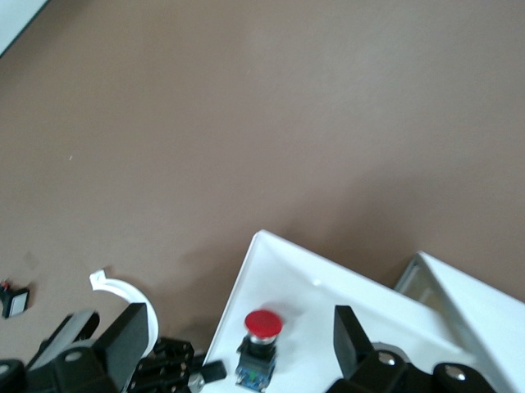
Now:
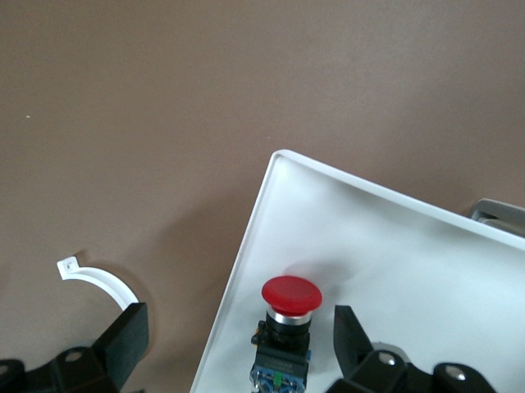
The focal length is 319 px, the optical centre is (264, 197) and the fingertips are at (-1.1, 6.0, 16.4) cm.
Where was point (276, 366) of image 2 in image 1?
[251, 368]
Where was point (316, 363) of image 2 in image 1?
[278, 366]
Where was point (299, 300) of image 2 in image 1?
[268, 327]
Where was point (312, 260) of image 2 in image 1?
[278, 301]
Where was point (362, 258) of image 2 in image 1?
[311, 301]
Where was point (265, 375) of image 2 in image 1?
[244, 373]
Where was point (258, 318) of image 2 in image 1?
[243, 335]
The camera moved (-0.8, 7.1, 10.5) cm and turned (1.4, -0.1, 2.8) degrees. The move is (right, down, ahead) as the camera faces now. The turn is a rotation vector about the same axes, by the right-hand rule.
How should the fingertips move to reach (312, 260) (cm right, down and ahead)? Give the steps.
Match in image 1: (278, 301)
Lens distortion: small
Corrected for the turn = (278, 301) rotated by (-1.4, 0.1, -2.8) degrees = (284, 309)
Shift in y = 309 - 260 = 49 px
Pixels from centre = 309 - 197 = 112 px
Depth = (focal length * move down - pixels from centre * move ahead) / shift = (319 * 7.1 - 112 * 10.5) / 49 = (2264.9 - 1176) / 49 = 1088.9 / 49 = 22.2 cm
Right of the camera = (x - centre x) * depth / focal length = (312 - 264) * 22.2 / 319 = 3.3 cm
Down from the camera = (y - centre y) * depth / focal length = (260 - 197) * 22.2 / 319 = 4.4 cm
From the fingertips = (right, down, depth) - fingertips = (3.3, 4.4, 22.2) - (-1.1, 6.0, 16.4) = (4.4, -1.6, 5.8) cm
Would closing now pinch that exact spot? no
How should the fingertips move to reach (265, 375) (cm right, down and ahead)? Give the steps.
Match in image 1: (244, 373)
Lens distortion: small, but the parallax is too slight for a reliable depth
Estimated depth: about 19.2 cm
Right of the camera = (x - centre x) * depth / focal length = (265 - 264) * 19.2 / 319 = 0.1 cm
Down from the camera = (y - centre y) * depth / focal length = (375 - 197) * 19.2 / 319 = 10.7 cm
From the fingertips = (right, down, depth) - fingertips = (0.1, 10.7, 19.2) - (-1.1, 6.0, 16.4) = (1.2, 4.7, 2.8) cm
Would closing now pinch that exact spot? no
